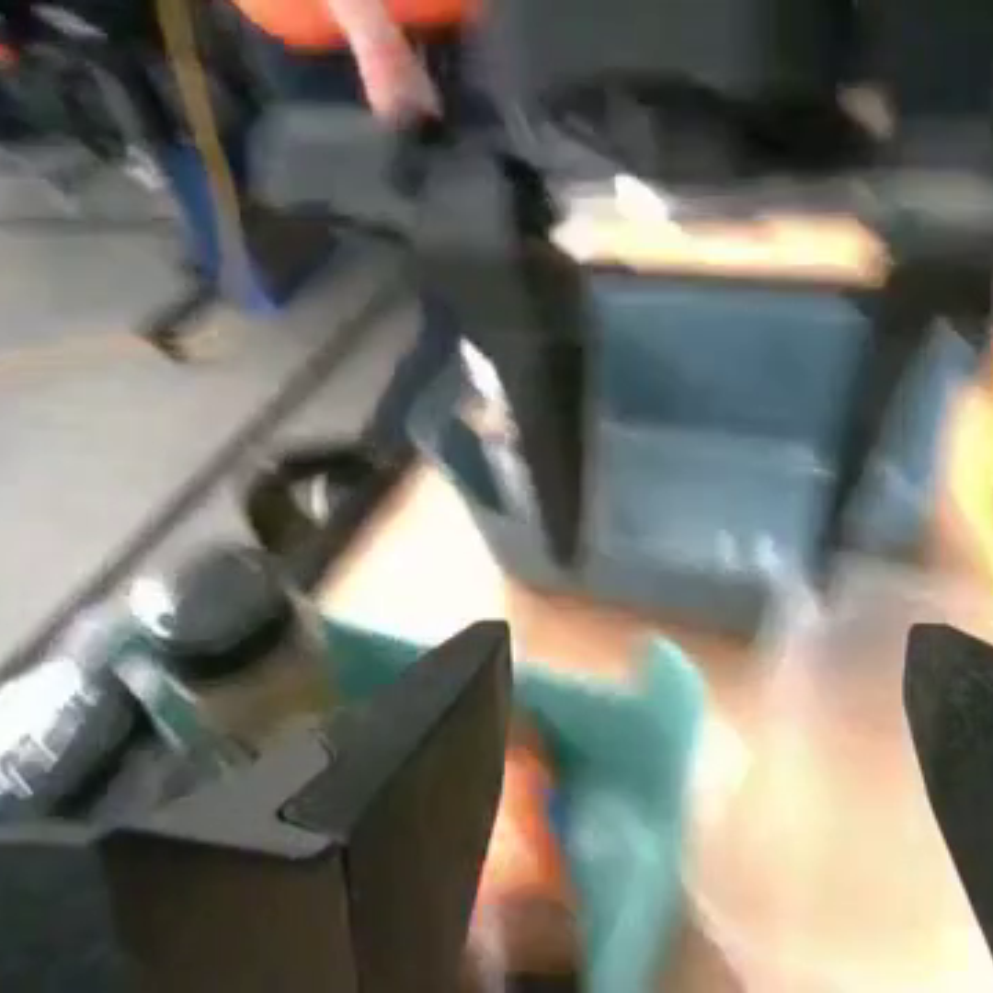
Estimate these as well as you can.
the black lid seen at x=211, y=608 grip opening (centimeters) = 3.9
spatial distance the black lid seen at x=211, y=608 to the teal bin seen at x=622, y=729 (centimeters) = 13.3
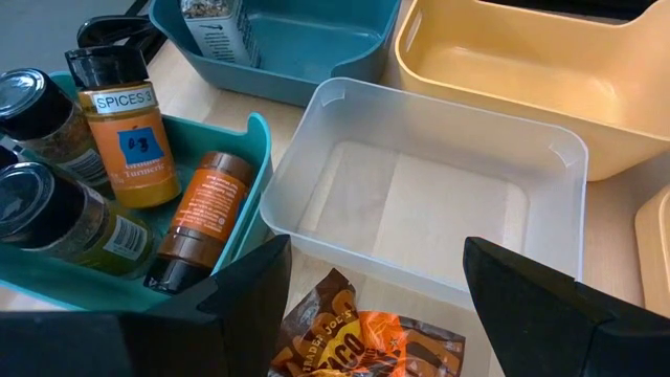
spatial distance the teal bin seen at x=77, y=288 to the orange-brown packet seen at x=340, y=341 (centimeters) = 17.0
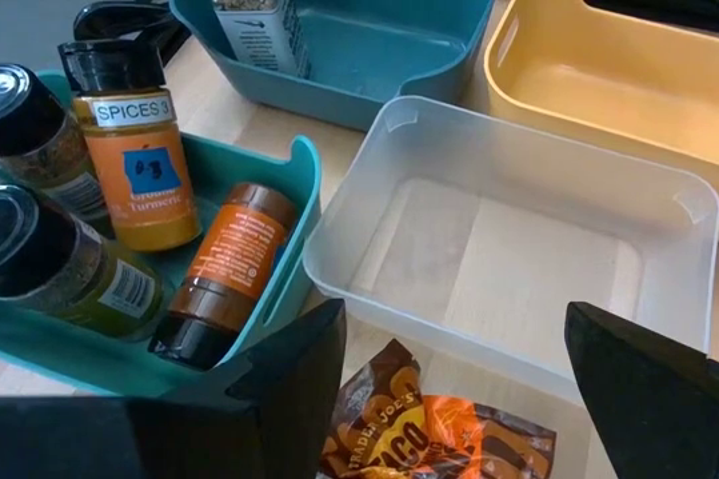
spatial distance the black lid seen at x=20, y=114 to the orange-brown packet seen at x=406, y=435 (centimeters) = 24.2
